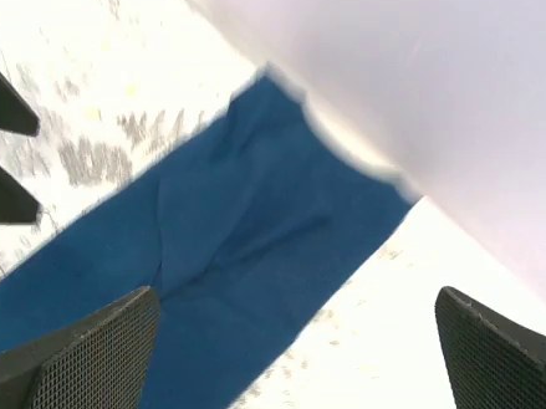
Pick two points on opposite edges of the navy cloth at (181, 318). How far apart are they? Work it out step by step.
True span: about 21.5 cm
Opposite edges: (79, 220), (249, 384)
Span in pixels = sqrt((249 - 79)^2 + (384 - 220)^2) = 236 px
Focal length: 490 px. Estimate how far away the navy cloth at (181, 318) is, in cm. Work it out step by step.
Distance = focal length * true span / span in pixels = 490 * 21.5 / 236 = 44.6 cm
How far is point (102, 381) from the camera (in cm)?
10.7
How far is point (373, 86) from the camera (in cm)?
44.0
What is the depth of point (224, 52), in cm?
54.2
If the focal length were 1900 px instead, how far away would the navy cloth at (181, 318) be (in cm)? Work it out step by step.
Distance = focal length * true span / span in pixels = 1900 * 21.5 / 236 = 173.1 cm
